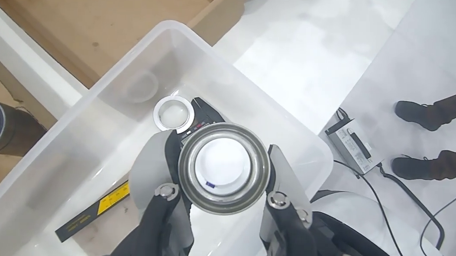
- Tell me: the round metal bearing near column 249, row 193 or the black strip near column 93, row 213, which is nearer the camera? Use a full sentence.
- Of the round metal bearing near column 249, row 193 and the black strip near column 93, row 213, the lower depth value goes to the round metal bearing.
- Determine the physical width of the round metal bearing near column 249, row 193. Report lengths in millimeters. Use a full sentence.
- The physical width of the round metal bearing near column 249, row 193 comes out to 50 mm.
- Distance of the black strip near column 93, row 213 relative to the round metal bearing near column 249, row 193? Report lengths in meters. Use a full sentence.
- Taking depth into account, the round metal bearing near column 249, row 193 and the black strip near column 93, row 213 are 0.214 m apart.
